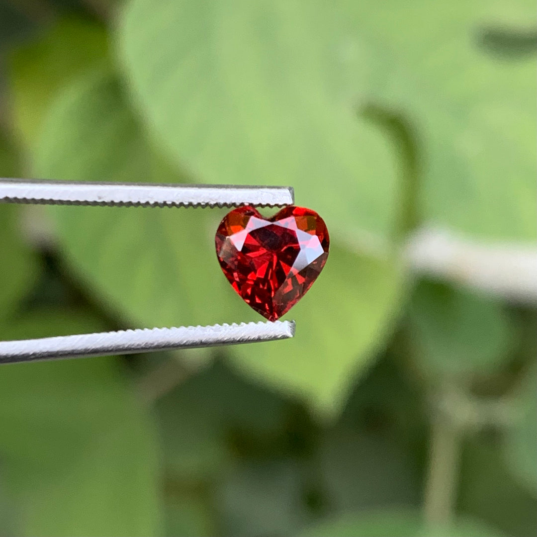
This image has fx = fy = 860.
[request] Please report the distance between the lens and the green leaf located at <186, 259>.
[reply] about 0.123 metres
